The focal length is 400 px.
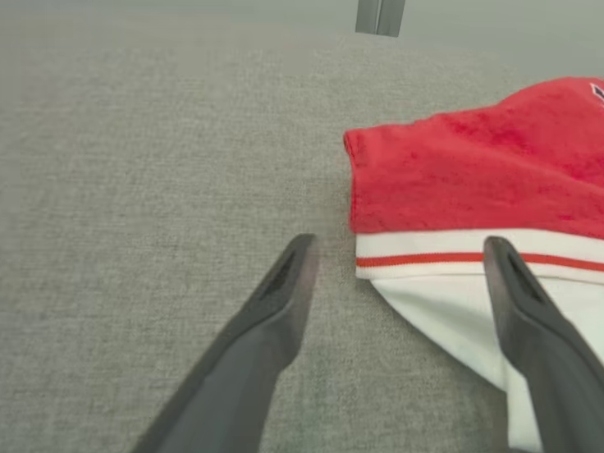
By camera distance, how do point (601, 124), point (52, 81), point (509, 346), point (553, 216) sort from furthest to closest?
point (52, 81)
point (601, 124)
point (553, 216)
point (509, 346)

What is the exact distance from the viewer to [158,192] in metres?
0.187

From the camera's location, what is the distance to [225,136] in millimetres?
215

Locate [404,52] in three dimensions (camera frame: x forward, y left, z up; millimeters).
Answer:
(316, -83, 143)

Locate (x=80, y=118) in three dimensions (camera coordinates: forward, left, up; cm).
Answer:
(22.4, 10.8, 5.4)

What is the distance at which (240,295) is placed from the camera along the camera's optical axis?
153 millimetres

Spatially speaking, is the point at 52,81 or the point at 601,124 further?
the point at 52,81

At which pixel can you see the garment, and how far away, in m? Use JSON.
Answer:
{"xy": [560, 181], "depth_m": 0.137}

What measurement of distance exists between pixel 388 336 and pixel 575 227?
0.080m

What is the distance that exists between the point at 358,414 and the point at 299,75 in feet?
0.697

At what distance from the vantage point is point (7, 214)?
0.585 ft

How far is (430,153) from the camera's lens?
5.66 inches

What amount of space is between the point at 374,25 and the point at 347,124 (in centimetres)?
50.3

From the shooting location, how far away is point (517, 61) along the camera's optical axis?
1.069 feet

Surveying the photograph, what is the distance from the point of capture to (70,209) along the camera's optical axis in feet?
0.591

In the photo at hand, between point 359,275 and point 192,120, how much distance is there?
131 mm

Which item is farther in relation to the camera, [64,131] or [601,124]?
[64,131]

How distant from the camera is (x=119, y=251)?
16.6 centimetres
